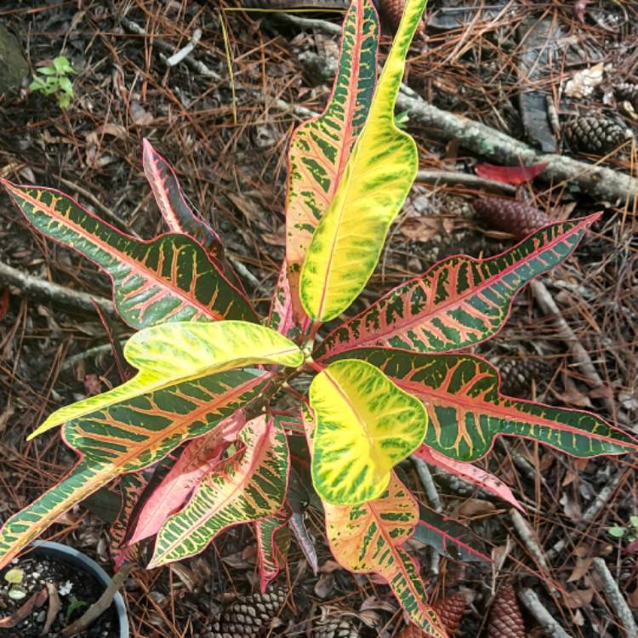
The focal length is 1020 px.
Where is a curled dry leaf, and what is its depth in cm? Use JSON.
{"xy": [509, 173], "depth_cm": 128.4}
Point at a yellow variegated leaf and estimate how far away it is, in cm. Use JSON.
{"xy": [185, 359], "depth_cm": 65.0}
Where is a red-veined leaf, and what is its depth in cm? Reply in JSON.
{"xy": [456, 296], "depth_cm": 84.3}
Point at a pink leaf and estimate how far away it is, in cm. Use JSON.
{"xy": [182, 480], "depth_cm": 84.9}
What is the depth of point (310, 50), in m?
1.308
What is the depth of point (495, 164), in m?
1.298
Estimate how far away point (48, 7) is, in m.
1.240
